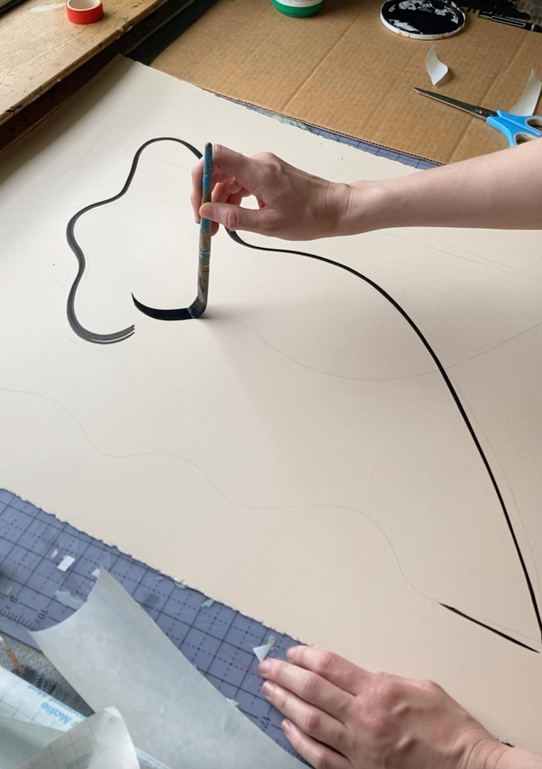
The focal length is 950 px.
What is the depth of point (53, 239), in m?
1.09
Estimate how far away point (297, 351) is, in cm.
102.5
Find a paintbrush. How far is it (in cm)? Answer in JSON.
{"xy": [204, 238], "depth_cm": 98.6}
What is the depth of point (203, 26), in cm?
136.9
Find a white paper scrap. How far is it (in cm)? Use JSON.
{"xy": [528, 97], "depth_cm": 125.8}
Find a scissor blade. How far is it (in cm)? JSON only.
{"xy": [459, 105], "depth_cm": 125.3}
